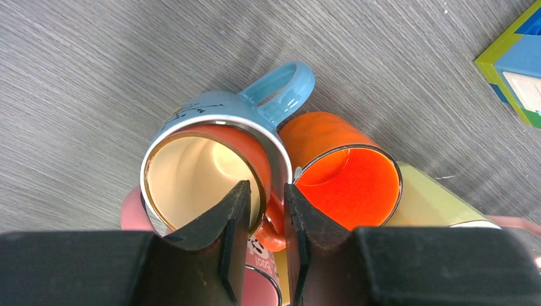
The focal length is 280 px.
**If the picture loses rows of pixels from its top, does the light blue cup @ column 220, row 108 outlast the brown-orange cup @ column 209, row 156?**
no

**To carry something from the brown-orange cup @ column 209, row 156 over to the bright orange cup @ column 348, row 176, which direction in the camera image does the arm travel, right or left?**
right

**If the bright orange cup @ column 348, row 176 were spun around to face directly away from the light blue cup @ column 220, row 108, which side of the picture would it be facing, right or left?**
right

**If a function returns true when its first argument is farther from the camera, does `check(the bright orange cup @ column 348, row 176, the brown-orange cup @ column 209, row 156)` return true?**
yes

